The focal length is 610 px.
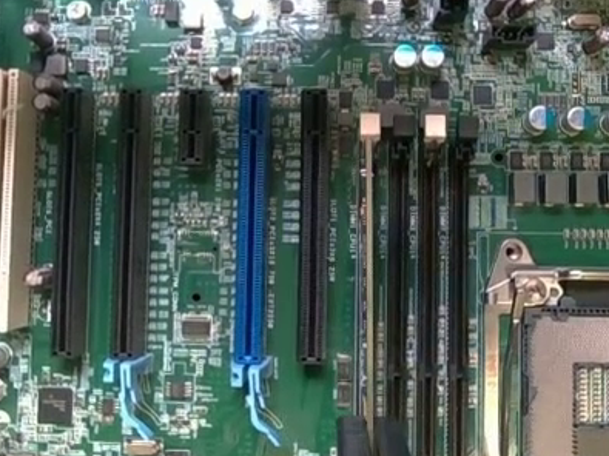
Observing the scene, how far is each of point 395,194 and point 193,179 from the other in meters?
0.07

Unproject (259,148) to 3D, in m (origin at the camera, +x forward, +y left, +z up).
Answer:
(0.202, 0.015, 0.027)

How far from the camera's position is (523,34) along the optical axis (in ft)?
0.65

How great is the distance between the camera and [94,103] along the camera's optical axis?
0.21m

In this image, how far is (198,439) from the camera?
0.679ft

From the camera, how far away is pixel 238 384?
0.19 meters

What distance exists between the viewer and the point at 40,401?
209 mm

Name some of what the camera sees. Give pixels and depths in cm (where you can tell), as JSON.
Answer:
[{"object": "ram", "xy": [367, 279]}, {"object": "open CPU socket", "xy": [598, 375], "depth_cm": 20.0}]

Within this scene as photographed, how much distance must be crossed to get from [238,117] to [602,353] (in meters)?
0.15

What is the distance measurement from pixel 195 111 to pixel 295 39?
4.3 centimetres

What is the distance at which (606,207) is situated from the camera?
0.662ft

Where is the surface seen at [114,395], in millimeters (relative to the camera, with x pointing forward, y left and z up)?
(209, 64, -57)

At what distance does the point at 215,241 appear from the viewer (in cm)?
20.9

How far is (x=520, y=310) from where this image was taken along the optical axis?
0.20 metres

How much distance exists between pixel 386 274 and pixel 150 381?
88mm
